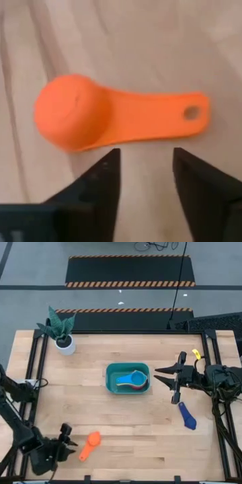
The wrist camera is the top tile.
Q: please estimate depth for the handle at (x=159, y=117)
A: 15.7 cm
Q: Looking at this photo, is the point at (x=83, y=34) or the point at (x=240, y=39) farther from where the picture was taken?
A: the point at (x=83, y=34)
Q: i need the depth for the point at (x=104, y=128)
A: 16.5 cm
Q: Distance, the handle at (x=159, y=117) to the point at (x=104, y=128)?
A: 4.2 cm
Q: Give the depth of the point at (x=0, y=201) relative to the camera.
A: 18.7 cm
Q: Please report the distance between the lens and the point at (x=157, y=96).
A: 16.4 cm
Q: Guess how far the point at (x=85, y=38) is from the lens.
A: 21.7 cm
